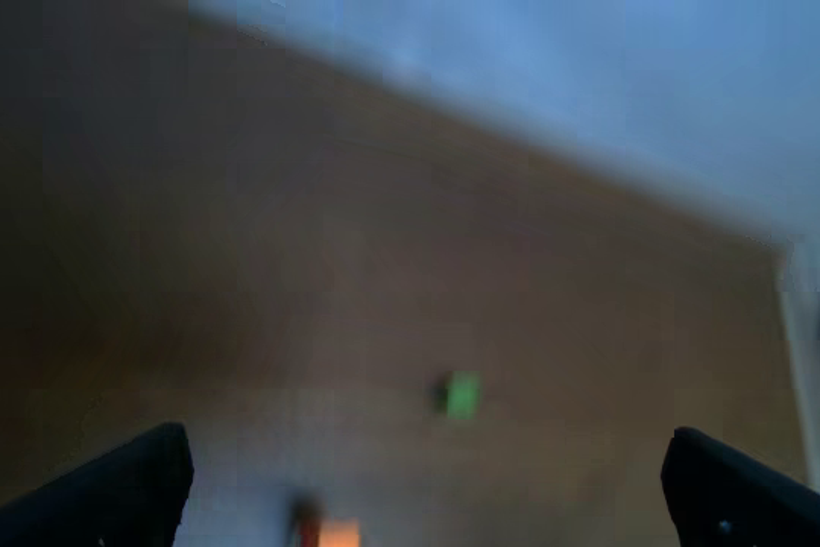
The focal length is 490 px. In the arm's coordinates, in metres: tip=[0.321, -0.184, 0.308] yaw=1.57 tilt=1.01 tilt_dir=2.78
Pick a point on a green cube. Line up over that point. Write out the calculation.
Green cube: at (462, 397)
Spot straight below the gripper: (228, 488)
Gap right in the picture: about 0.193 m
Gap up in the picture: about 0.089 m
Picture right, in the arm's axes = (cos(yaw), sin(yaw)) = (cos(1.57), sin(1.57)) = (0.001, 1.000)
Picture up, in the arm's axes = (-sin(yaw), cos(yaw)) = (-1.000, 0.001)
Move = gap right * picture right + gap up * picture up = 0.193 * (0.001, 1.000) + 0.089 * (-1.000, 0.001) = (-0.089, 0.193) m
Goal = tip + move = (0.321, -0.184) + (-0.089, 0.193) = (0.232, 0.009) m
Distance to move = sqrt((-0.089)^2 + 0.193^2) = 0.213 m
Lined up to begin with (within 0.02 m)? 0.213 >= 0.02, so no
